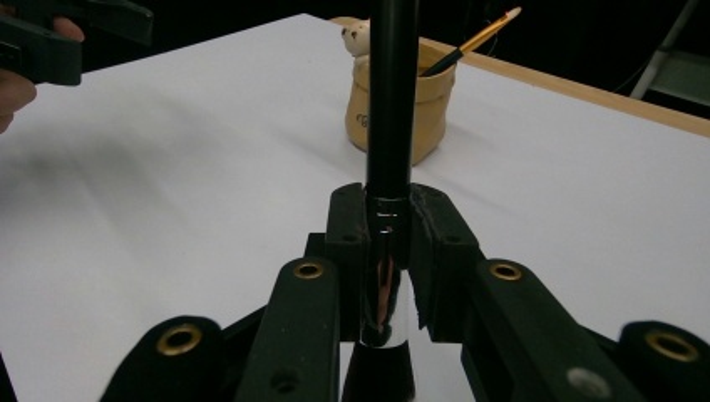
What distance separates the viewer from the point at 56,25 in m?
0.23

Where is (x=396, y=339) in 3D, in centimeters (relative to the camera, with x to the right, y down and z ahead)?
(1.1, 3.5, 9.2)

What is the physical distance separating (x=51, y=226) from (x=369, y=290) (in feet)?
0.87

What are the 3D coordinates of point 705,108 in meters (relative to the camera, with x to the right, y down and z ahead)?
(1.289, -0.339, 1.328)

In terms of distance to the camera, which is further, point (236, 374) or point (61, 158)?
point (61, 158)

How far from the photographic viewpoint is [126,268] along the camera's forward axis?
224 mm

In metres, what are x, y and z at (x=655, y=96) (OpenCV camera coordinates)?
(1.211, -0.419, 1.450)

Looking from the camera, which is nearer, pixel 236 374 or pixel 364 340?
pixel 236 374

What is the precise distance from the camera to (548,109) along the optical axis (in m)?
0.37

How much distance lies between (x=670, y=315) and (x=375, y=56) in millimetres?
232

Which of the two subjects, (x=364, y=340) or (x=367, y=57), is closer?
(x=364, y=340)

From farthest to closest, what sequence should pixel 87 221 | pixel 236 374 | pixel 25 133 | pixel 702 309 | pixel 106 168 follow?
pixel 25 133
pixel 106 168
pixel 87 221
pixel 702 309
pixel 236 374

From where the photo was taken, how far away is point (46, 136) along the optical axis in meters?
0.33

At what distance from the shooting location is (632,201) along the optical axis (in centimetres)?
27.0

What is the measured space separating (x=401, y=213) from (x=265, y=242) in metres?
0.17

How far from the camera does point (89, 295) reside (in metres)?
0.21

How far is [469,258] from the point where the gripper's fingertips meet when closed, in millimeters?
42

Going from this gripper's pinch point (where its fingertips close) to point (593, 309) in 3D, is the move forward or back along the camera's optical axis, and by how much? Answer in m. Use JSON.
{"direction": "forward", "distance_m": 0.091}

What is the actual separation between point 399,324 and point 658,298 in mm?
203

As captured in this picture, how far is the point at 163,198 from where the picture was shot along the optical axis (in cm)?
27.1

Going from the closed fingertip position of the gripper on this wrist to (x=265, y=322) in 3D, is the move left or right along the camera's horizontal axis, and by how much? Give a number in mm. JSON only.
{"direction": "left", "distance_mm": 23}

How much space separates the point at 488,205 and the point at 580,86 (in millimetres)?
314

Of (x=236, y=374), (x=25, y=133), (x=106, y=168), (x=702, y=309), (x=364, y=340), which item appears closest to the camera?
(x=236, y=374)

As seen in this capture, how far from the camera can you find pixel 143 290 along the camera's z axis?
0.21 metres

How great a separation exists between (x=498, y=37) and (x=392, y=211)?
207.4 cm

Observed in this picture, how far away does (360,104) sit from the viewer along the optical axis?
285 mm

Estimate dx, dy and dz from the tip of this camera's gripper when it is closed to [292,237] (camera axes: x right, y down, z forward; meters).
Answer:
(-0.050, 0.018, 0.131)
